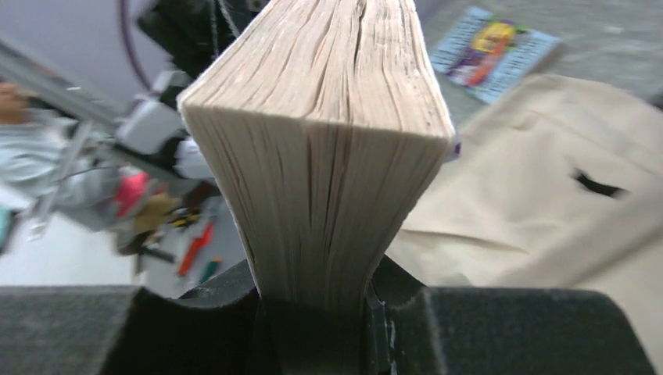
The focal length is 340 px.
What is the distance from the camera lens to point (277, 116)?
54mm

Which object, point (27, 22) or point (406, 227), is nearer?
point (406, 227)

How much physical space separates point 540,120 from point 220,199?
80.3 cm

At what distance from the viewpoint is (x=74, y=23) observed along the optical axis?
0.617 metres

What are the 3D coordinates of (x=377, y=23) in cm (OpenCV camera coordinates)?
(1.0, -4.1, 8.6)

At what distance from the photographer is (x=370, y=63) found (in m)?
0.070

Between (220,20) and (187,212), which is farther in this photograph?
(187,212)

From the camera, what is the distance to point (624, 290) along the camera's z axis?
0.294 meters

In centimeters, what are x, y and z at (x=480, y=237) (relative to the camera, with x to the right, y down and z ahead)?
(15.8, 5.8, 37.5)

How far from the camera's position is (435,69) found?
642 millimetres

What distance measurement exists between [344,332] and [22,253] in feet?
9.766

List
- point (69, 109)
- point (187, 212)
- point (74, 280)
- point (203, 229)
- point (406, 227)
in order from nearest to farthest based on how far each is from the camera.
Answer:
point (406, 227) < point (69, 109) < point (203, 229) < point (187, 212) < point (74, 280)

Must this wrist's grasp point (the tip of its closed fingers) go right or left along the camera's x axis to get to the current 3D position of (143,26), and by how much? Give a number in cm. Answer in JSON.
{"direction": "left", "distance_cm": 17.3}

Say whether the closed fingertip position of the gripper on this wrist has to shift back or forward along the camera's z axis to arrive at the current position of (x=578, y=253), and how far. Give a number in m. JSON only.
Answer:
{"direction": "forward", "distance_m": 0.173}

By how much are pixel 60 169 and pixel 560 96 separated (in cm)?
97.6

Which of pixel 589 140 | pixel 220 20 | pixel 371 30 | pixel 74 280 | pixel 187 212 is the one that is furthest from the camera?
pixel 74 280

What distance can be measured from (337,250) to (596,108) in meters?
0.443

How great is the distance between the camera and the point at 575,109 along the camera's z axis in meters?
0.389

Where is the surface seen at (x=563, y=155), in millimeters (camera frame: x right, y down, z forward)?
(244, -33, 364)

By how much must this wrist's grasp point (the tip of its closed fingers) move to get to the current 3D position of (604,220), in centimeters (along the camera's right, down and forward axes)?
(25.2, 1.3, 16.0)

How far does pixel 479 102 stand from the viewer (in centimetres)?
56.5

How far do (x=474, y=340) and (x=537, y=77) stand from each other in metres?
0.483

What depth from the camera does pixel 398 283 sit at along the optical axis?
0.080 metres

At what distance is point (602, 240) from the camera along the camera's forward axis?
31.1 cm

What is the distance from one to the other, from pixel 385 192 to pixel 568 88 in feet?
1.487

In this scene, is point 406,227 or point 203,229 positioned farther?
point 203,229

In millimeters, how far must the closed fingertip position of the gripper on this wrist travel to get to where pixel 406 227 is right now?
314
